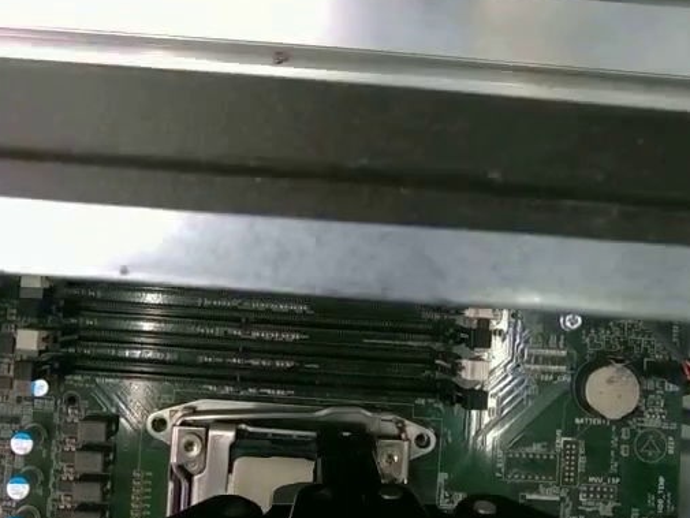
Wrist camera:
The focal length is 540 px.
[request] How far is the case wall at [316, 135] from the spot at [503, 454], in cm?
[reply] 18.4 cm or so.
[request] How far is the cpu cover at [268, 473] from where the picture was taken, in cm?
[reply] Close to 18.4 cm.
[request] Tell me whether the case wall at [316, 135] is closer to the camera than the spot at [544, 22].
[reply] yes
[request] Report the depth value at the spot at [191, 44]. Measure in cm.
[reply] 22.0 cm.
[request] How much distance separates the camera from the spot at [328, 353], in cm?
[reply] Its depth is about 19.4 cm.
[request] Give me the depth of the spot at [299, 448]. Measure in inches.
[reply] The depth is 7.4 in.
